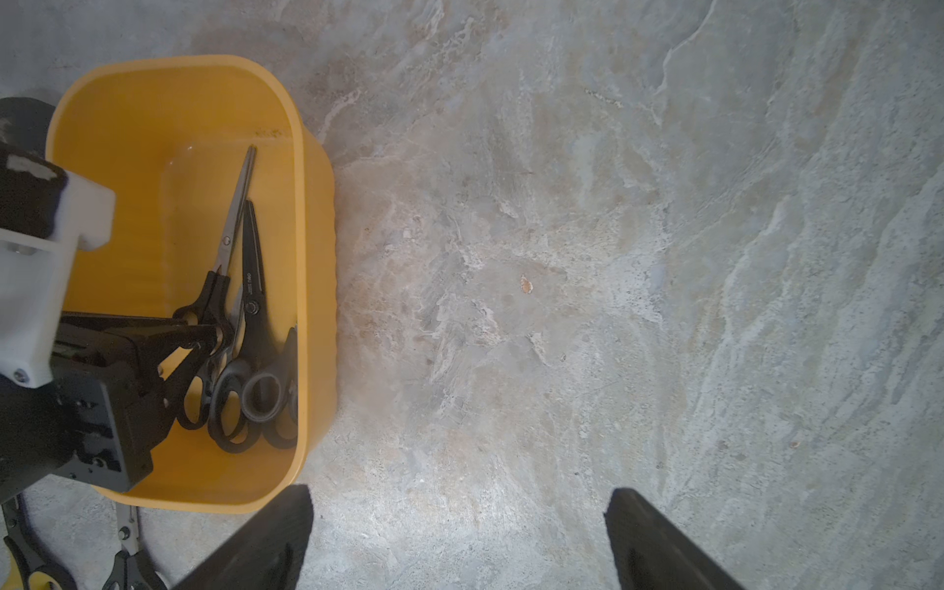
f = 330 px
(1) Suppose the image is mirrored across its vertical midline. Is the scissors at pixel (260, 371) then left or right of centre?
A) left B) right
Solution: B
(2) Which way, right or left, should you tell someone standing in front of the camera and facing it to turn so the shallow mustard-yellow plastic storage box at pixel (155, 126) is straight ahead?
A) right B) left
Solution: A
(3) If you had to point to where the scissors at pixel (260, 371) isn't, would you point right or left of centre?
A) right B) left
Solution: A
